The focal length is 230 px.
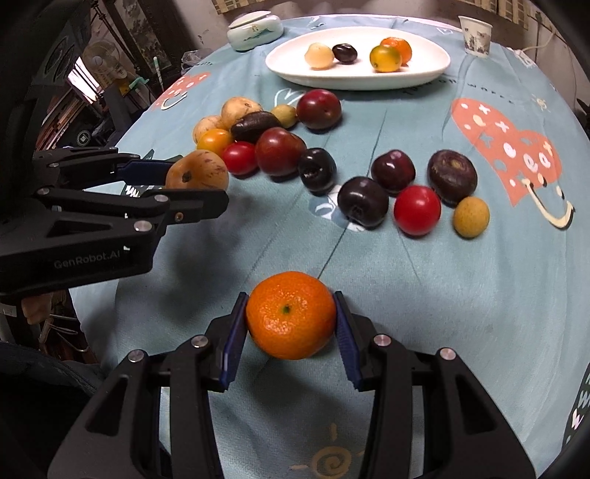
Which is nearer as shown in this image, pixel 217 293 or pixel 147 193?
pixel 147 193

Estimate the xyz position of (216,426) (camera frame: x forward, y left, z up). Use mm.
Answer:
(107, 51, -124)

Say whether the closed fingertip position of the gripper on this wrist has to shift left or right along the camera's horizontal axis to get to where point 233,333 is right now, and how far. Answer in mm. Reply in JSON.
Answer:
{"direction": "left", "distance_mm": 24}

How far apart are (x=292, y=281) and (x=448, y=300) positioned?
94 millimetres

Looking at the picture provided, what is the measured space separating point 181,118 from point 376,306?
36.3cm

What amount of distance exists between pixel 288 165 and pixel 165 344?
16.7cm

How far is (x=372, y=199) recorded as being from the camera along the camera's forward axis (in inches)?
4.97

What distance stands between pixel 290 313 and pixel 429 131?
0.622 feet

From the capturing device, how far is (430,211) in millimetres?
111

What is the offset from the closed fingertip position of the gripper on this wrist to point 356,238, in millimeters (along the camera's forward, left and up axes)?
(13, -40, 38)

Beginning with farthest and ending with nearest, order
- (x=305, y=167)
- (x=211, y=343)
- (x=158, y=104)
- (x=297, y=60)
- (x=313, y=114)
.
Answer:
(x=158, y=104)
(x=297, y=60)
(x=313, y=114)
(x=305, y=167)
(x=211, y=343)

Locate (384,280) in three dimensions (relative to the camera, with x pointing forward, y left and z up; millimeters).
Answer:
(126, -55, -24)

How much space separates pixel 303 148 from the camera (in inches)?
6.36

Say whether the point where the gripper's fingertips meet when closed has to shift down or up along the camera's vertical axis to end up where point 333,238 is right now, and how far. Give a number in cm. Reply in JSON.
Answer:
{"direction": "up", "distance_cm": 3.8}

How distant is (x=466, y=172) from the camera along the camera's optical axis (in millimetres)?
117

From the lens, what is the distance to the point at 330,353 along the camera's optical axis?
0.12 metres

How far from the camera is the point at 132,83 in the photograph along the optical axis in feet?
3.47

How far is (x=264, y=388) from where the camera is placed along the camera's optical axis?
0.12 meters

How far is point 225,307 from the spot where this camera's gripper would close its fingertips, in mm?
49

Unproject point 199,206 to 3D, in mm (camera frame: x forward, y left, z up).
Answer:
(110, 48, 18)

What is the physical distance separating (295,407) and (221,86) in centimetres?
42.2

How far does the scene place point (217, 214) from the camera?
0.13 metres

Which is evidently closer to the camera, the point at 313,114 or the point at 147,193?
the point at 147,193

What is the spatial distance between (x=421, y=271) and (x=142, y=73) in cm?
216.1

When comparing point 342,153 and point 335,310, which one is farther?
point 342,153

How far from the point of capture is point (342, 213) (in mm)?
152

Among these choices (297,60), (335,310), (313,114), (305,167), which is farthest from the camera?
(297,60)
